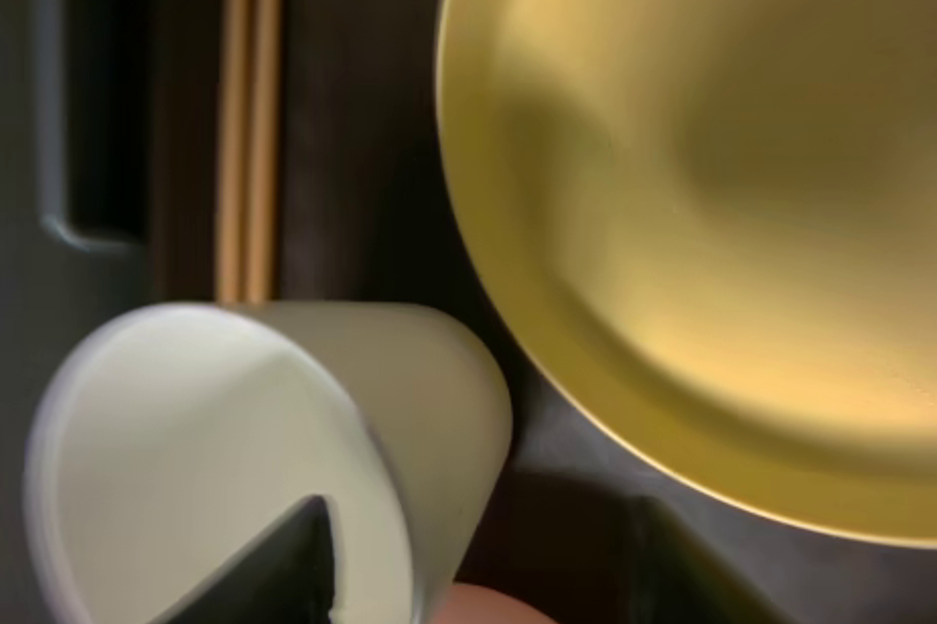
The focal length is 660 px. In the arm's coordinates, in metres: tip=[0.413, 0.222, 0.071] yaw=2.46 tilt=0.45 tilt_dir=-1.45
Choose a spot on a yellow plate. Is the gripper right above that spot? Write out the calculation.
Yellow plate: pixel (769, 136)
Spot straight below the gripper: (573, 416)
Gap right in the picture ≈ 0.043 m
Gap up in the picture ≈ 0.068 m
Picture right, in the arm's axes = (cos(yaw), sin(yaw)) = (cos(2.46), sin(2.46)) = (-0.777, 0.630)
Picture up, in the arm's axes = (-sin(yaw), cos(yaw)) = (-0.630, -0.777)
Move = gap right × picture right + gap up × picture up = 0.043 × (-0.777, 0.630) + 0.068 × (-0.630, -0.777) = (-0.076, -0.026) m
Goal = tip + move = (0.413, 0.222) + (-0.076, -0.026) = (0.337, 0.196) m
Distance to move = √((-0.076)² + (-0.026)²) = 0.080 m
Lined up (within 0.02 m)? 0.080 ≥ 0.02, so no
